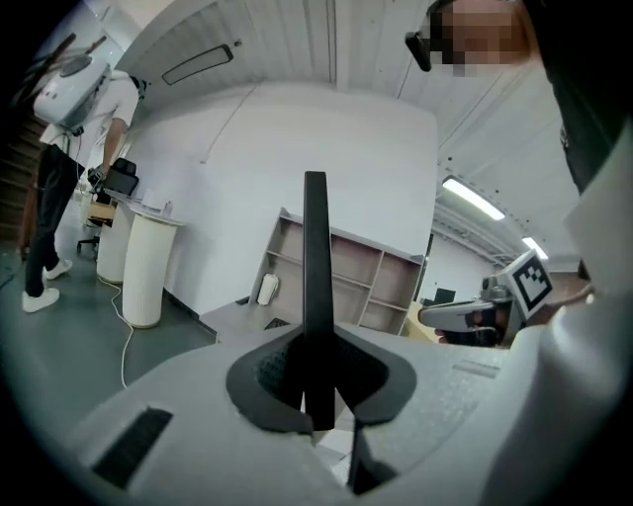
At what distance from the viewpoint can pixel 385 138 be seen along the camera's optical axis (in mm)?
959

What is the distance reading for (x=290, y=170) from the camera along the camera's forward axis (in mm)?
981

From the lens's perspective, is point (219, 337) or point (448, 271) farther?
point (448, 271)

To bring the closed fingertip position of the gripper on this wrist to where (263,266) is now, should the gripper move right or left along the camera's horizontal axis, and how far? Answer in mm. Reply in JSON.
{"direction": "left", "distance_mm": 321}

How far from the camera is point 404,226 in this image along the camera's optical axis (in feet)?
2.967

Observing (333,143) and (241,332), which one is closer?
(241,332)

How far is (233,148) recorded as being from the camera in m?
1.036

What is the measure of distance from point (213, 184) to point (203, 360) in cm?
139.8

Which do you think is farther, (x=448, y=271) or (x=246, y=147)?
(x=448, y=271)

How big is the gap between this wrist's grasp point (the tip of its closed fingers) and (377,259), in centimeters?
78.7

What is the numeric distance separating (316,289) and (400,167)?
123.0 centimetres

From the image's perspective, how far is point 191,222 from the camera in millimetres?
1011

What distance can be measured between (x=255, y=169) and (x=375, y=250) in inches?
40.38

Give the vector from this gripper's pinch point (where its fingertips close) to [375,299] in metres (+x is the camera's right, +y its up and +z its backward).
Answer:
(0.316, -0.217, -0.667)

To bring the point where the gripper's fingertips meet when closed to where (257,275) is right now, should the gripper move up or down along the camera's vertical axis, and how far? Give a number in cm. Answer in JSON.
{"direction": "down", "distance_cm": 8.3}

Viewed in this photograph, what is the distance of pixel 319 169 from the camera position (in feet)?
3.173

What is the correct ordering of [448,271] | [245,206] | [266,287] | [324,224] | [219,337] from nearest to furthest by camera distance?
[324,224]
[219,337]
[266,287]
[245,206]
[448,271]

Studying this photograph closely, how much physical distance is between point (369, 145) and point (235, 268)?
1328mm

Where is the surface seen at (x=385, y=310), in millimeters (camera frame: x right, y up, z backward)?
(435, -380, -868)

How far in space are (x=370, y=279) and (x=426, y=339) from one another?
71.0 centimetres

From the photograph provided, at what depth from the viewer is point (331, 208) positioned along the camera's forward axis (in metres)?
0.941

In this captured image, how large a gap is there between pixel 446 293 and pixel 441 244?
56.69 inches

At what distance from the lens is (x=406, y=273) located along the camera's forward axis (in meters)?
0.873

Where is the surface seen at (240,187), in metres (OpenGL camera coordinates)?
(-0.570, 0.482, -0.999)

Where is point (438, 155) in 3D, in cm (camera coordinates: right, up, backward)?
(162.2, 128.2, -145.8)

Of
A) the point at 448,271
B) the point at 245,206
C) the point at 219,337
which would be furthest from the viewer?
the point at 448,271

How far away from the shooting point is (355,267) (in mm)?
902
